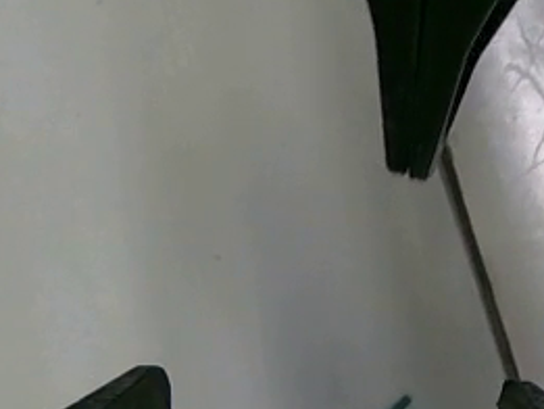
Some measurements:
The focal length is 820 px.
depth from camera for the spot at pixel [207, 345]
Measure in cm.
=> 36.7
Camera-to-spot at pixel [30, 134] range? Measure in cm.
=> 41.1
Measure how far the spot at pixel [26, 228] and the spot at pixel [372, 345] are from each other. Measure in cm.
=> 17.0
